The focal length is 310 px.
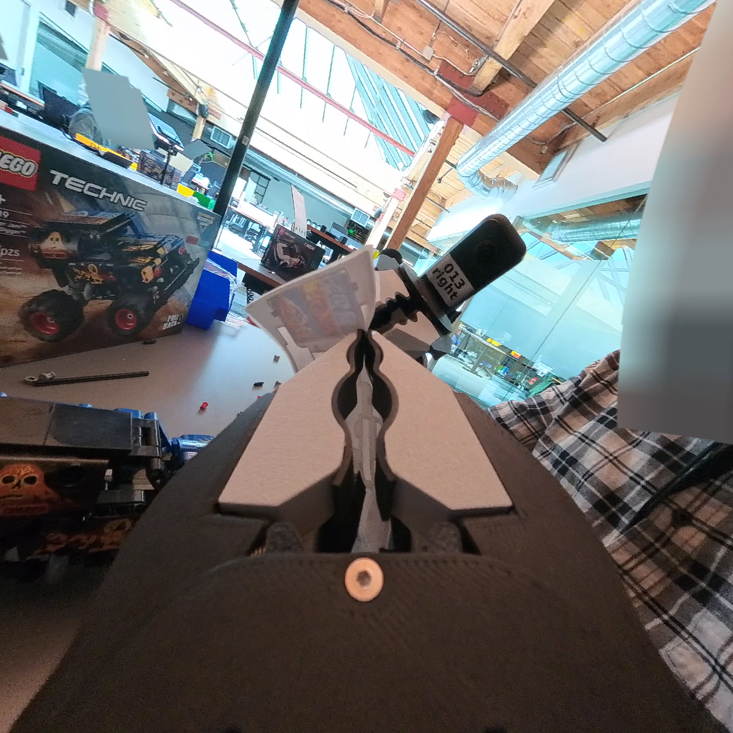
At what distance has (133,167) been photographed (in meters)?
2.306

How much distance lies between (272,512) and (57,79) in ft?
25.174

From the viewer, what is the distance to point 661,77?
98.83 inches

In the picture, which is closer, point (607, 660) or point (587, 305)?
point (607, 660)

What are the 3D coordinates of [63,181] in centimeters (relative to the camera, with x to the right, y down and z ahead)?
(-24.0, -14.6, 24.3)

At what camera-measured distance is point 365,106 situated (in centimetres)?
479.7

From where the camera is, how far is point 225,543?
5.8 centimetres

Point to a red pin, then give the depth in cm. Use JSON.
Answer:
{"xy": [204, 405], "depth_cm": 35.0}

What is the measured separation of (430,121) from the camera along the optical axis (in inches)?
155.98

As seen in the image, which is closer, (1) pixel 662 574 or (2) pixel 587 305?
(1) pixel 662 574

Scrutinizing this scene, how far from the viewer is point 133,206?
12.10 inches

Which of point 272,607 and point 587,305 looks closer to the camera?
point 272,607

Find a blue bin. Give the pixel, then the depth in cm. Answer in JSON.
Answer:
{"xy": [210, 293], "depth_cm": 50.6}

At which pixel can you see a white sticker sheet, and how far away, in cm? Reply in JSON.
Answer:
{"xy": [313, 305], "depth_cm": 13.7}

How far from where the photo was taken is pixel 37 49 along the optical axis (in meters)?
4.473

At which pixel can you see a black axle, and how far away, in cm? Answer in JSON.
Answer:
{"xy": [91, 378], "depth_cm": 30.4}

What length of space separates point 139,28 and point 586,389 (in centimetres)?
722.2

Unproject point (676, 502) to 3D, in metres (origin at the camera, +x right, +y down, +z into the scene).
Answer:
(0.251, 0.110, 0.249)

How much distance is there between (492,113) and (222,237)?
3891 mm

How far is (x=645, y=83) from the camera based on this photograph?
267.2 cm

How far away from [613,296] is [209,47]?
6386mm
